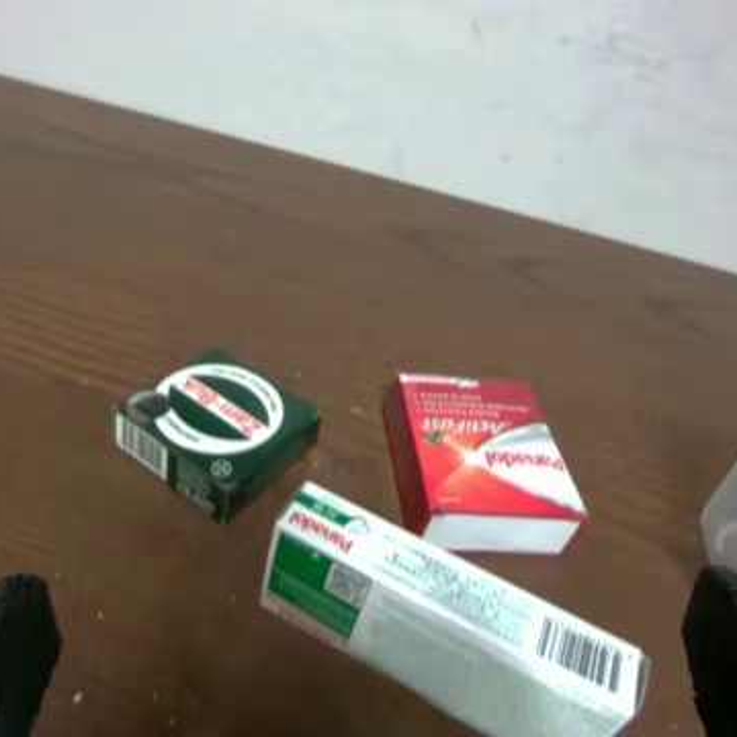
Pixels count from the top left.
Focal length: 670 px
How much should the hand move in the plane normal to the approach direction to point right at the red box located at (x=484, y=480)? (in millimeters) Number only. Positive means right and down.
[+54, +94]
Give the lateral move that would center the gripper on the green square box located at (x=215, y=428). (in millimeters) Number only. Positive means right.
-59
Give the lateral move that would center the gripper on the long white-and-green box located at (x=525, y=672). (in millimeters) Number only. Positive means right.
+51
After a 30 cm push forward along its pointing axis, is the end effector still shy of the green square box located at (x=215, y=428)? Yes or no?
No
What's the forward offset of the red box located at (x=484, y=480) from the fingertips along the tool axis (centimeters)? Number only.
16.2
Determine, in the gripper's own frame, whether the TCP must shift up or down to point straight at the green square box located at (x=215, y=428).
down
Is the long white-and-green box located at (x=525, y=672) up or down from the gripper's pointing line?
down
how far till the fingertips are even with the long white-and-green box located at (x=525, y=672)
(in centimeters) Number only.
6.7
